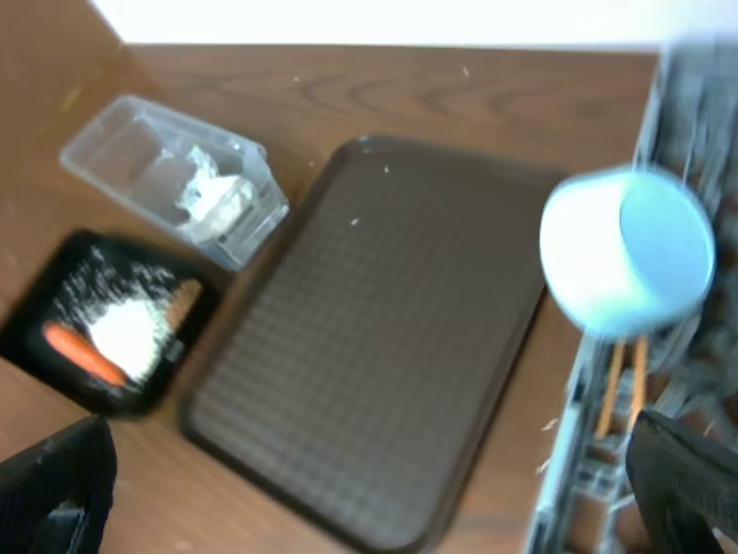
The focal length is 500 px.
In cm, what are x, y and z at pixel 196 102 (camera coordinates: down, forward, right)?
(-28.4, 81.2, -28.1)

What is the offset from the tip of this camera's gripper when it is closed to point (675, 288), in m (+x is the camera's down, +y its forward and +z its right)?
(-0.027, 0.202, 0.184)

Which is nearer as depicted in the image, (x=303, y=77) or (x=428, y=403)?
(x=428, y=403)

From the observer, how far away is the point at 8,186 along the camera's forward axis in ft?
2.84

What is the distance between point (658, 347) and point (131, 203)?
21.45 inches

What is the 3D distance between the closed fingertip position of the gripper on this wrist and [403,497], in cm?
35.1

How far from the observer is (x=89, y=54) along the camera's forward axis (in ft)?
3.16

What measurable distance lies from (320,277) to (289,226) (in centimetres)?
8.0

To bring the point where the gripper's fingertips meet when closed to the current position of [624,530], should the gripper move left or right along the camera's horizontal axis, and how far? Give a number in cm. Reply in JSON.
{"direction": "right", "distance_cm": 18.1}

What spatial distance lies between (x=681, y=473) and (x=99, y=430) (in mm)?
97

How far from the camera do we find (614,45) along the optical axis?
0.58 meters

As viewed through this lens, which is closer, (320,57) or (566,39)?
(566,39)

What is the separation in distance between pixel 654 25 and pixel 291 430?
1.906ft

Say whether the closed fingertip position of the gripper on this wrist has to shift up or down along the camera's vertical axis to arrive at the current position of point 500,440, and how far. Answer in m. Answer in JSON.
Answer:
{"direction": "down", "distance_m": 0.101}

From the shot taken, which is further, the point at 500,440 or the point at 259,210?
the point at 259,210

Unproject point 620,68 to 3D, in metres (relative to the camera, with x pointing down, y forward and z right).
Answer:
(-0.241, 0.568, 0.291)

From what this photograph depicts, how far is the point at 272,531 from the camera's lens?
43.3 cm

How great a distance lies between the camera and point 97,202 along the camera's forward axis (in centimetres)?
75.9

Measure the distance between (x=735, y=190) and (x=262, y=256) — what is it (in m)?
0.48

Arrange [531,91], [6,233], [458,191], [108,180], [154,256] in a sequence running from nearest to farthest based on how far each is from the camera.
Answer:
[458,191]
[531,91]
[154,256]
[108,180]
[6,233]

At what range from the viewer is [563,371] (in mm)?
424

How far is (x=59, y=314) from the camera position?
65.4cm

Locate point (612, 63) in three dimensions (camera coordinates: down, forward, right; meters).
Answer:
(-0.249, 0.574, 0.285)

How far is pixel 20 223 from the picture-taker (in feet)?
2.61

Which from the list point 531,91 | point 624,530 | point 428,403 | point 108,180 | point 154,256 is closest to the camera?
point 624,530

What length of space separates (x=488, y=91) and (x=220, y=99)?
42.7cm

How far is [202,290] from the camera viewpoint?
1.872 ft
